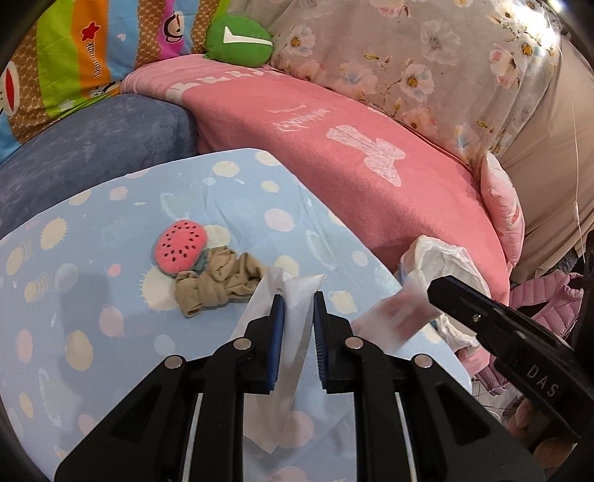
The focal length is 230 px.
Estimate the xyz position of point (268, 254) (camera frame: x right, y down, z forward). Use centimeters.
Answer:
(-3.9, 1.9, 30.6)

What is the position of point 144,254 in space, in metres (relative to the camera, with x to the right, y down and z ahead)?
(-0.194, 0.017, 0.243)

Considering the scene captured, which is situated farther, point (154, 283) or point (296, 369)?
point (154, 283)

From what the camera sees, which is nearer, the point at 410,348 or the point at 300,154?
the point at 410,348

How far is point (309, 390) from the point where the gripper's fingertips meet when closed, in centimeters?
15.3

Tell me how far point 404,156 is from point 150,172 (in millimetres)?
679

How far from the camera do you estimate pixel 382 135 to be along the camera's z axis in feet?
2.228

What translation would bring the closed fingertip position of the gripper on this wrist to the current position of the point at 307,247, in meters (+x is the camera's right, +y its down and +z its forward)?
(0.015, -0.025, 0.207)

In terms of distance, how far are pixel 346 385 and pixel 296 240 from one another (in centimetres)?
27.7

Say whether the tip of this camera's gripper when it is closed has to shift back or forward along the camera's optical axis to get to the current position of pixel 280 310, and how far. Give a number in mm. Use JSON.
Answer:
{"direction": "back", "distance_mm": 23}

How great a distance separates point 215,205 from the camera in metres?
0.329

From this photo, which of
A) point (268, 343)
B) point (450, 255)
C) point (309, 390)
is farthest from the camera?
point (450, 255)

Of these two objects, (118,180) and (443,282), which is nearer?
(443,282)

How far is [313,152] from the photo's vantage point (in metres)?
0.470

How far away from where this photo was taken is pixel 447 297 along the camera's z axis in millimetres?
111

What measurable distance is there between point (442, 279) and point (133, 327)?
0.933 ft

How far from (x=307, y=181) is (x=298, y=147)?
8.0 cm

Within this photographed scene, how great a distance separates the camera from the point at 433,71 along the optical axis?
636 mm

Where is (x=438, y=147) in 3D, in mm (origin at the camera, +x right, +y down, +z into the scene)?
(668, -446, 871)

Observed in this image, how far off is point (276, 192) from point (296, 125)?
0.733 feet

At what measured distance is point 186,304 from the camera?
20.8 centimetres

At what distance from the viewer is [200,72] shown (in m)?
0.617

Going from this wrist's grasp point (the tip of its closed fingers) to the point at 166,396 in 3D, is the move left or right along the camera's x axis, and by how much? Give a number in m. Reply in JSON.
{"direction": "left", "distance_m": 0.039}

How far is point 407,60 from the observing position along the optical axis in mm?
658

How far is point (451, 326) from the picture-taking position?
0.964ft

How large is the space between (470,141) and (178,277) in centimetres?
119.7

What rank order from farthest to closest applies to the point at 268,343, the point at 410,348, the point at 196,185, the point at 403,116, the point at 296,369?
the point at 403,116 → the point at 196,185 → the point at 410,348 → the point at 296,369 → the point at 268,343
